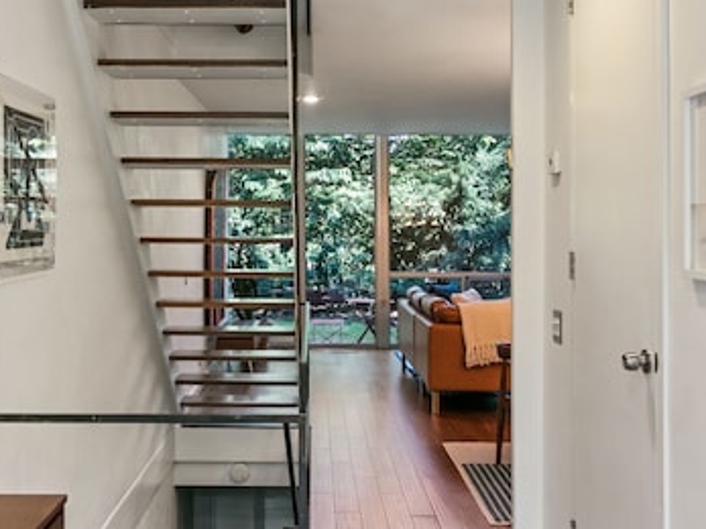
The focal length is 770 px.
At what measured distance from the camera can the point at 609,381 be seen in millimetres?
2453

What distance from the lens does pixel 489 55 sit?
4.66m

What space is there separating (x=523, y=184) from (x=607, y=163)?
2.44 ft

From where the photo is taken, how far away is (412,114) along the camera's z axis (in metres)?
7.09

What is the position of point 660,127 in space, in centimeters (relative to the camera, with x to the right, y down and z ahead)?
(80, -36, 205)

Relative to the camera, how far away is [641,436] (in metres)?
2.18

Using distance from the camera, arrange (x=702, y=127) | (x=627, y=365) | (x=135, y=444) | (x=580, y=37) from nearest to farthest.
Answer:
(x=702, y=127) → (x=627, y=365) → (x=580, y=37) → (x=135, y=444)

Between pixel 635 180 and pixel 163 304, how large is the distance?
2.59 meters

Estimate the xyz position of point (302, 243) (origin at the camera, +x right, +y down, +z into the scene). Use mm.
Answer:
(-224, -94, 3367)

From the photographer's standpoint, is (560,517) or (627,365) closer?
(627,365)

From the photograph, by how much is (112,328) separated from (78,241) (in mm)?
644

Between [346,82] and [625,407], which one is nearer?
[625,407]

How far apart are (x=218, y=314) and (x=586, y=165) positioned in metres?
5.90

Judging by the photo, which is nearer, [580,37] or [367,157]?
[580,37]

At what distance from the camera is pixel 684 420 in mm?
1929

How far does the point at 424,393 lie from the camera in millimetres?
6910

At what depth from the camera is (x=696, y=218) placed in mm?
1860

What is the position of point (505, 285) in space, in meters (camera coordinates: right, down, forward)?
(1.88, 0.26, 9.73)

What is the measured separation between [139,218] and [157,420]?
197cm

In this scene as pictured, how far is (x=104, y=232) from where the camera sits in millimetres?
3452

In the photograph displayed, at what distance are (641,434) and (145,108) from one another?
3.25 metres

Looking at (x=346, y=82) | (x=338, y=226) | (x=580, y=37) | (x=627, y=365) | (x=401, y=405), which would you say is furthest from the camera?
(x=338, y=226)

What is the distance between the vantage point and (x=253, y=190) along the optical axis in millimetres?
9603
